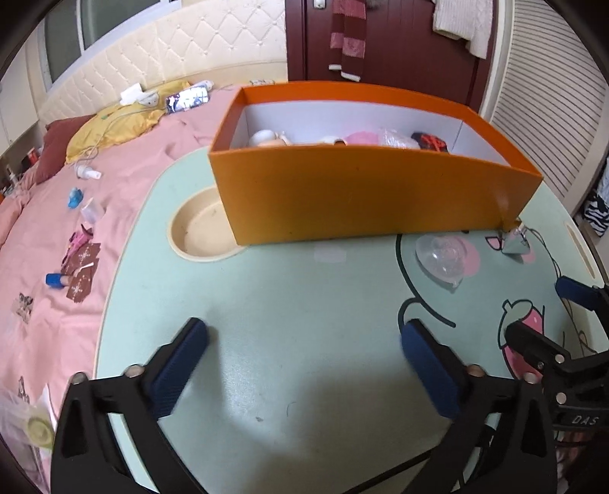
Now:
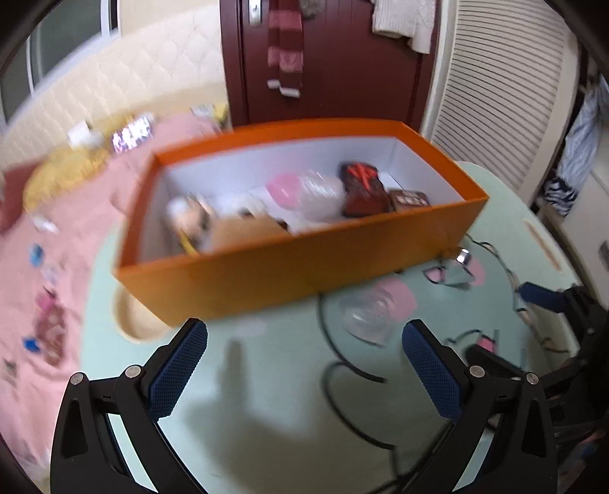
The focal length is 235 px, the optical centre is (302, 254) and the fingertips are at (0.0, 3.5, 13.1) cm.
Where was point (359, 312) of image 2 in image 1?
[436, 253]
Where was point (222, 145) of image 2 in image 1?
[305, 92]
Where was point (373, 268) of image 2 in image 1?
[444, 219]
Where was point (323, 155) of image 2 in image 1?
[397, 122]
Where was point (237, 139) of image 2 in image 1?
[320, 89]
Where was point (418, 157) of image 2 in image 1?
[482, 139]
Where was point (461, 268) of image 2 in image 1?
[518, 239]
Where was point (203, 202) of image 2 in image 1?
[284, 138]
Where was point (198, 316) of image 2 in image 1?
[274, 233]
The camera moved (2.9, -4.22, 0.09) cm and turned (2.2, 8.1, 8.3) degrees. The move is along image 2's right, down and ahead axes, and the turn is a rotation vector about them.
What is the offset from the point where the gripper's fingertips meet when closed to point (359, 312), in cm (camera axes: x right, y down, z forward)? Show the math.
Match in image 1: (436, 253)
Lens distortion: large, but it mostly cancels out here
Without the rotation = (436, 253) rotated by (-2.2, -8.1, -8.3) degrees = (394, 246)
Shift in y = 246 - 312 = -66 px
Pixels from centre = 246 - 254 = -8 px
Depth = (focal length * move down - pixels from centre * move ahead) / shift = (235 * (-4.22) - (-8) * 0.09) / (-66) = (-991.7 - (-0.72)) / (-66) = -990.98 / (-66) = 15.0 cm
Right of the camera ~ 3.8 cm
Down from the camera ~ 3.9 cm
From the fingertips = (right, down, depth) - fingertips = (3.8, 3.9, 15.0) - (0.0, 3.5, 13.1) = (3.8, 0.4, 1.9) cm
Between the fingers? no
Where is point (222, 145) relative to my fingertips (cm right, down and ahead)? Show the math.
Match in image 1: (305, 92)
Lens distortion: too large to triangulate
Depth ~ 17.2 cm
Right of the camera ~ -6.7 cm
Down from the camera ~ -9.1 cm
From the fingertips = (right, down, depth) - fingertips = (-6.7, -9.1, 17.2) - (0.0, 3.5, 13.1) = (-6.7, -12.6, 4.1) cm
Between the fingers? no
